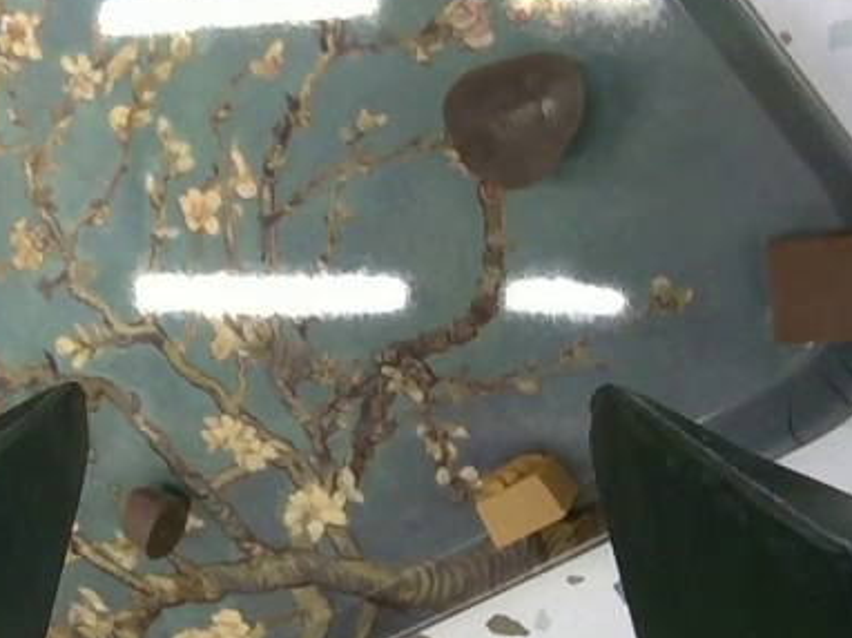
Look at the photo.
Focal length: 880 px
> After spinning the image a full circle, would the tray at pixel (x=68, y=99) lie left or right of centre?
left
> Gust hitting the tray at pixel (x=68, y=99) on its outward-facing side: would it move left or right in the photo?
right
